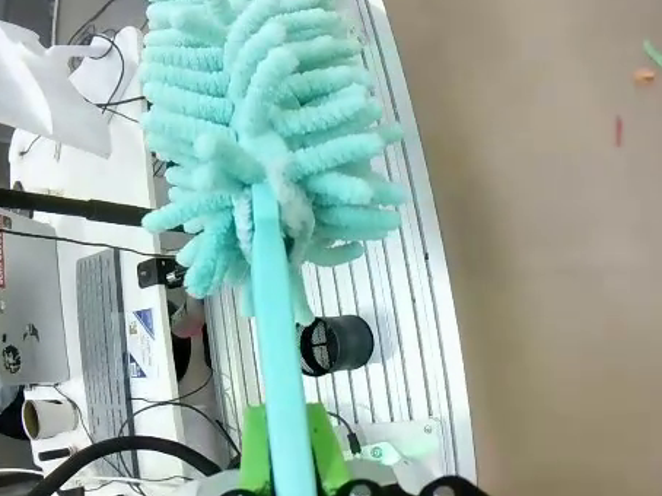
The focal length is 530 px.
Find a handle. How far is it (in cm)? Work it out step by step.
Location: (280, 358)
Edges: (265, 405), (304, 400)
Size in the image = √((304 − 265)² + (405 − 400)²) = 39 px
True size ≈ 1.0 cm
Distance from the camera = focal length × true size / size in the image = 530 × 1.0 / 39 = 13.6 cm
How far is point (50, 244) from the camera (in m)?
1.06
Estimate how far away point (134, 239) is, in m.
0.91
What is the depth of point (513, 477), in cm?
48.0
